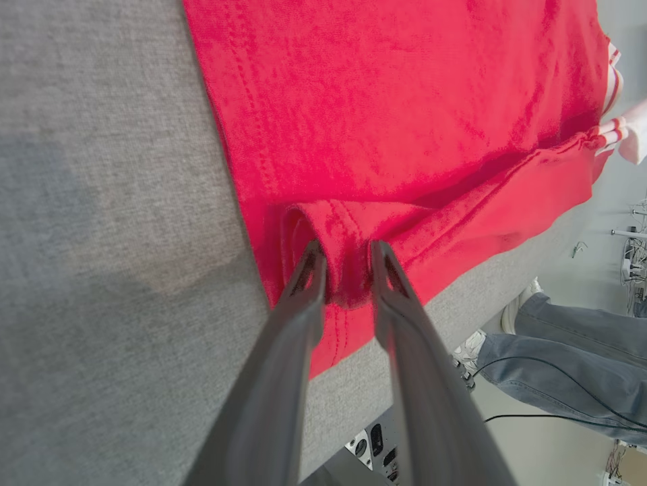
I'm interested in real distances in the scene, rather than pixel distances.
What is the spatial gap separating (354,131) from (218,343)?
3.68 inches

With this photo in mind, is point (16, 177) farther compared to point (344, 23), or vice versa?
point (344, 23)

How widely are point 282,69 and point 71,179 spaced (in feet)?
0.229

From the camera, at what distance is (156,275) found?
0.097 m

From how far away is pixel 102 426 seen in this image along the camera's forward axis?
0.317ft

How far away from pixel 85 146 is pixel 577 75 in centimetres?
33.4

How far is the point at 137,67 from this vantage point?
0.274 feet

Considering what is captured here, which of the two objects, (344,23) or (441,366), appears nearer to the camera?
(441,366)

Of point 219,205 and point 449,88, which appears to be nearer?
point 219,205

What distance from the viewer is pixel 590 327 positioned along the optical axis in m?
0.808

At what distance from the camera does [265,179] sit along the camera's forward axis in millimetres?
111

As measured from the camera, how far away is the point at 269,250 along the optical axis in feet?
0.382

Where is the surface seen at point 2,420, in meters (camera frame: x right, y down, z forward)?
(-0.081, 0.045, 0.081)

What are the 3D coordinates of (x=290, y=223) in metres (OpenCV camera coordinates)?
(-0.011, -0.007, 0.113)

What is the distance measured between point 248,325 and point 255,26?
99mm

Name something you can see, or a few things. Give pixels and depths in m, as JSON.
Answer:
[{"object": "red jersey garment", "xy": [402, 115], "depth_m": 0.145}, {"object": "grey woven cushion", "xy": [52, 169], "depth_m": 0.077}]

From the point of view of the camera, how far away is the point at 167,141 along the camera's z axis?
0.299 ft

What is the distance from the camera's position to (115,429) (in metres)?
0.100
